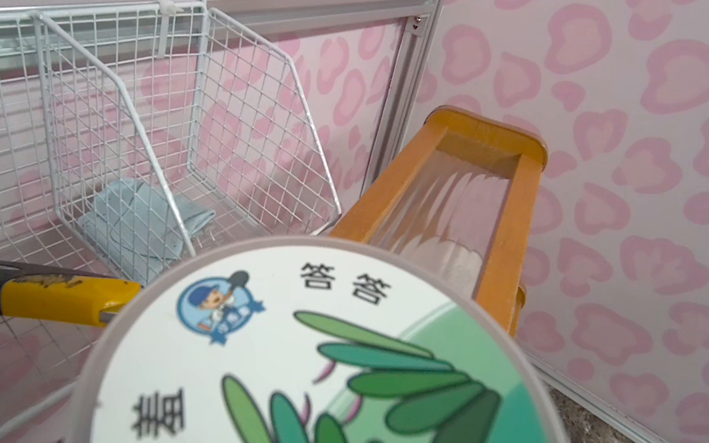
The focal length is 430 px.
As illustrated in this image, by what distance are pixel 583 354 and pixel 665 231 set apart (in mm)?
204

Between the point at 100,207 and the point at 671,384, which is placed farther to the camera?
the point at 671,384

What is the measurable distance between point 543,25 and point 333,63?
0.260 meters

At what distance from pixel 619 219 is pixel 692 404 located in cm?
24.5

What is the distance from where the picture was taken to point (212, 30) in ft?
0.917

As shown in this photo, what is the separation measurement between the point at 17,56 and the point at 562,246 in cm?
63.9

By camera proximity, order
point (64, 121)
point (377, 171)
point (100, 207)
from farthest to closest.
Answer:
1. point (377, 171)
2. point (100, 207)
3. point (64, 121)

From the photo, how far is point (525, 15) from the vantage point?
558 millimetres

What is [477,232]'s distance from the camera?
11.33 inches

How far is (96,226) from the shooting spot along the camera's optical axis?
267mm

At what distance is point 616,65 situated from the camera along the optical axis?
1.742 feet

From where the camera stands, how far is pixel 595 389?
68.1 cm

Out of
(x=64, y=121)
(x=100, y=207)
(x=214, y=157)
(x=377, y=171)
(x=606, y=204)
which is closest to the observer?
(x=64, y=121)

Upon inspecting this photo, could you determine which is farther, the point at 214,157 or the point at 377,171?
the point at 377,171

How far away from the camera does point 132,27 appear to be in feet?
0.764

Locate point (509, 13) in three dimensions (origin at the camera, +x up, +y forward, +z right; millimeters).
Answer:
(244, 565, 188)

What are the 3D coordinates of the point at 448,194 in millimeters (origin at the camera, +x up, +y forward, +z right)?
(18, 317, 64)

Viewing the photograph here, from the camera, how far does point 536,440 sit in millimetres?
70

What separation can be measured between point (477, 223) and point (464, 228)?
1.4 centimetres

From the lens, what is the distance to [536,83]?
57.9 centimetres

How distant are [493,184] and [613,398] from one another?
492 mm

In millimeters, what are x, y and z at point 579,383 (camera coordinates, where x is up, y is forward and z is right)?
(-225, 692, 326)

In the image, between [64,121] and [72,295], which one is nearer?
[72,295]
